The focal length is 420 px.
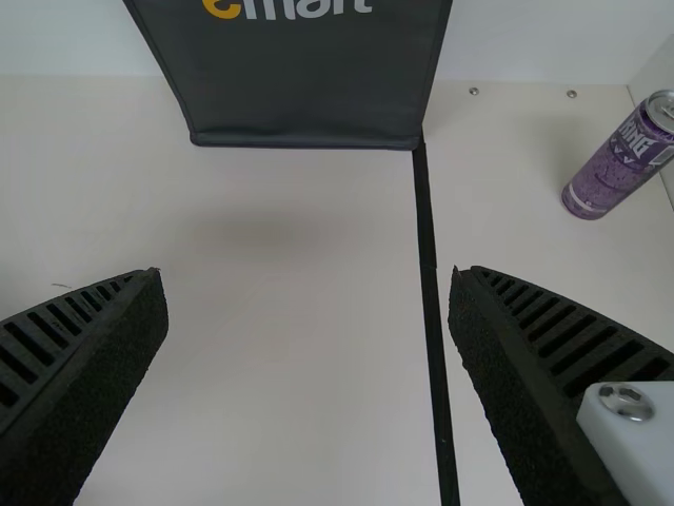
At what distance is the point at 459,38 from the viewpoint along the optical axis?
538 mm

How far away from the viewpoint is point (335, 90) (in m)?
0.46

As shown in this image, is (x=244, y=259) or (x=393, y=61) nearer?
(x=393, y=61)

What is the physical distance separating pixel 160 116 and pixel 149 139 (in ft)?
0.13

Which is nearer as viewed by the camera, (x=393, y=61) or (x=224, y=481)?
(x=224, y=481)

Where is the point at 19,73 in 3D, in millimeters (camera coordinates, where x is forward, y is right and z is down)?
(588, -458, -257)

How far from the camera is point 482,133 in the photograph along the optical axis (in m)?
0.56

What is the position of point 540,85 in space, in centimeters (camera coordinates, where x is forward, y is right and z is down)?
(59.4, 29.4, -24.1)

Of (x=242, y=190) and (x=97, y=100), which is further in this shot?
(x=97, y=100)

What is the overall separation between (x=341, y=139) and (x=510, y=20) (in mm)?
257

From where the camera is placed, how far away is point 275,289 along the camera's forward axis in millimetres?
457

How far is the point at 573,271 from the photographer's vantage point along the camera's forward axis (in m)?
0.47

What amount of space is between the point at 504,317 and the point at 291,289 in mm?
380

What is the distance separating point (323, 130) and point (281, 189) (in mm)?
93

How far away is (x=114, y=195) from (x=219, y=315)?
0.21 metres

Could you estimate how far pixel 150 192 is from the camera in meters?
0.51

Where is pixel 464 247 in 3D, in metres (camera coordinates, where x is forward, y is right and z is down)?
(0.483, 0.148, -0.006)

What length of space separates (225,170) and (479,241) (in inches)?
12.76

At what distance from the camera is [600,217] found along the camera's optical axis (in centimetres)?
50.1

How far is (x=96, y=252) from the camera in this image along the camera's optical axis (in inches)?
18.66

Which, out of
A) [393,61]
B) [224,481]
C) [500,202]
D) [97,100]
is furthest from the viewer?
[97,100]

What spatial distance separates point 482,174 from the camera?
0.53 m

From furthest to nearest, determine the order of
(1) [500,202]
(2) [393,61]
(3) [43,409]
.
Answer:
(1) [500,202], (2) [393,61], (3) [43,409]
